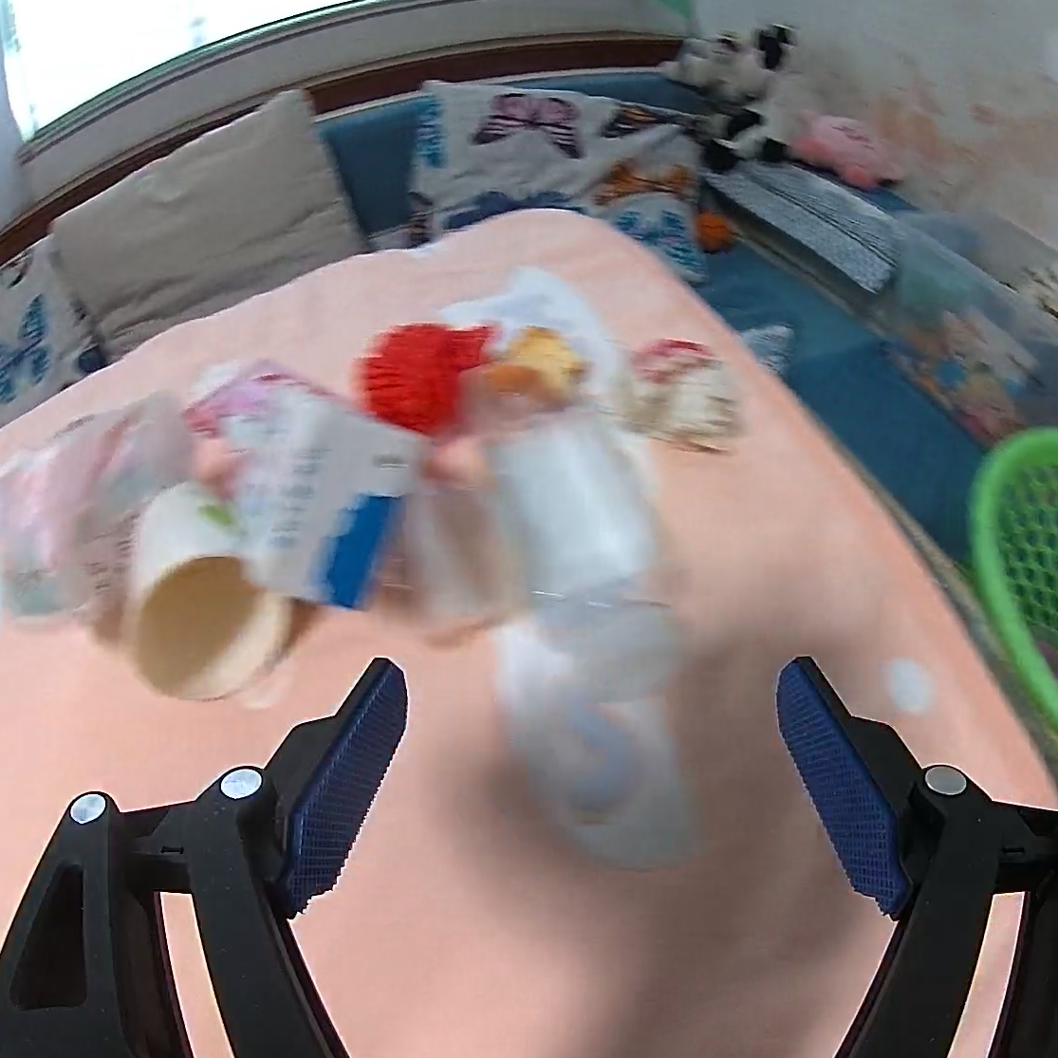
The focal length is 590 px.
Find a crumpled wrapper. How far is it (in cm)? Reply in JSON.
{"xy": [680, 395], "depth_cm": 26.4}
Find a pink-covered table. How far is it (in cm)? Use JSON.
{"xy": [685, 959], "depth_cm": 14.5}
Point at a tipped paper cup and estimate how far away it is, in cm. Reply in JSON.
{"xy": [206, 618], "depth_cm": 20.2}
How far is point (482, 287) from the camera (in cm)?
41.9
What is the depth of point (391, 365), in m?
0.260
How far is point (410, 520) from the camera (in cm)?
18.5
